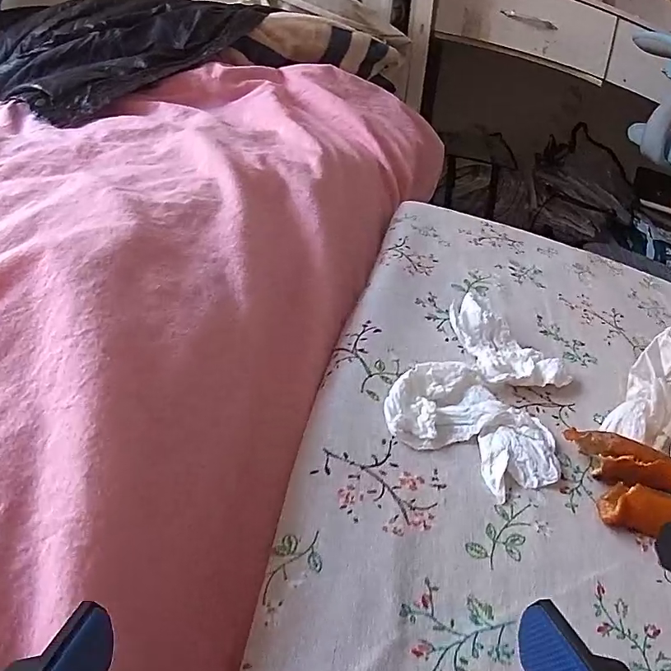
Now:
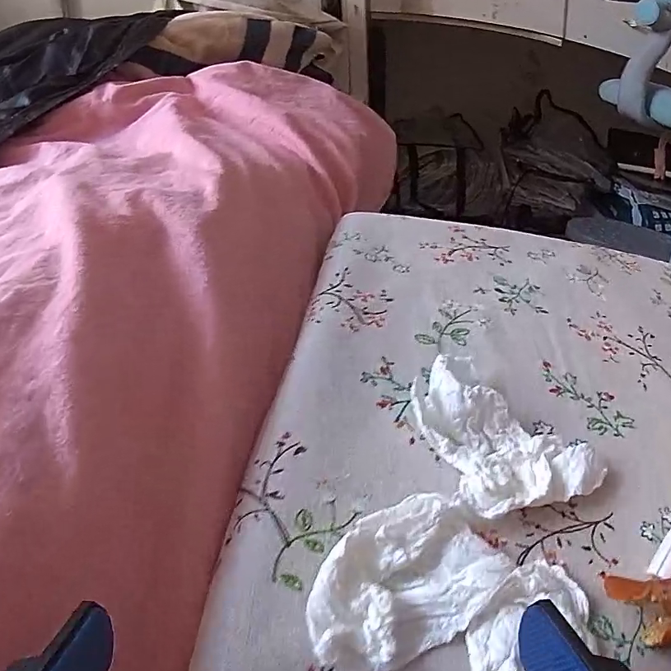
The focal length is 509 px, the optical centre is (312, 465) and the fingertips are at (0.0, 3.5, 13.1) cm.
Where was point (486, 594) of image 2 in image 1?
[491, 415]
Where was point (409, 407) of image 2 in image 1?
[446, 321]
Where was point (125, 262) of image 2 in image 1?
[264, 200]
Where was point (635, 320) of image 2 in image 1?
[610, 304]
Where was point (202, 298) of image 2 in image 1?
[316, 235]
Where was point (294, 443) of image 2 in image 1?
[373, 326]
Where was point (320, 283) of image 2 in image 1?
[387, 243]
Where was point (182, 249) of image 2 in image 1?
[300, 200]
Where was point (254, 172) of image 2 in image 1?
[342, 158]
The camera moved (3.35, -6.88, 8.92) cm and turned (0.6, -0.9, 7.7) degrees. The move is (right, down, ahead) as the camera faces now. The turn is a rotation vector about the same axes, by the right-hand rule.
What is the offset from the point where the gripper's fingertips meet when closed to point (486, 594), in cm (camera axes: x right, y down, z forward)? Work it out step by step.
In image 1: (491, 415)
Lens distortion: large, but it mostly cancels out here
With the camera's turn undone = (491, 415) rotated by (-0.6, 0.9, -7.7) degrees = (492, 396)
Parallax in y = 396 - 594 = -198 px
Pixels from centre = 396 - 465 = -69 px
Depth = (focal length * move down - pixels from centre * move ahead) / parallax = (509 * (-6.88) - (-69) * 8.92) / (-198) = (-3501.92 - (-615.48)) / (-198) = -2886.44 / (-198) = 14.6 cm
Right of the camera ~ 5.3 cm
Down from the camera ~ 3.9 cm
Offset = (right, down, depth) - fingertips = (5.3, 3.9, 14.6) - (0.0, 3.5, 13.1) = (5.3, 0.4, 1.5) cm
Between the fingers? no
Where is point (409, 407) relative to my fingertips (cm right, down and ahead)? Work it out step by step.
In image 1: (446, 321)
Lens distortion: too large to triangulate
Depth by eye ~ 19.3 cm
Right of the camera = (x - centre x) * depth / focal length = (409 - 312) * 19.3 / 509 = 3.7 cm
Down from the camera = (y - centre y) * depth / focal length = (407 - 465) * 19.3 / 509 = -2.2 cm
Offset = (right, down, depth) - fingertips = (3.7, -2.2, 19.3) - (0.0, 3.5, 13.1) = (3.7, -5.7, 6.2) cm
Between the fingers? no
